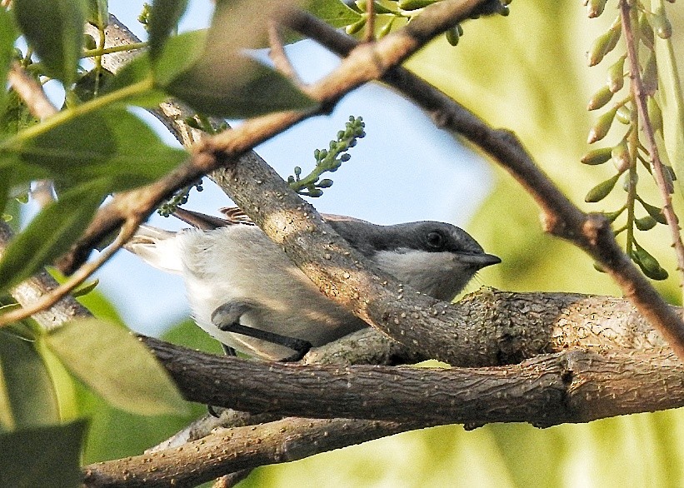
1. Need to know the nearer one: the green leaf seen at (98, 151) or the hanging seed pod seen at (651, 76).
the green leaf
2. How far do you reckon the green leaf seen at (98, 151) is from the hanging seed pod seen at (651, 76)?
approximately 8.8 inches
3. Hey, how wide's the hanging seed pod seen at (651, 76)?
approximately 0.2 inches
4. Roughly how long would you say the hanging seed pod seen at (651, 76) is?
approximately 0.6 inches
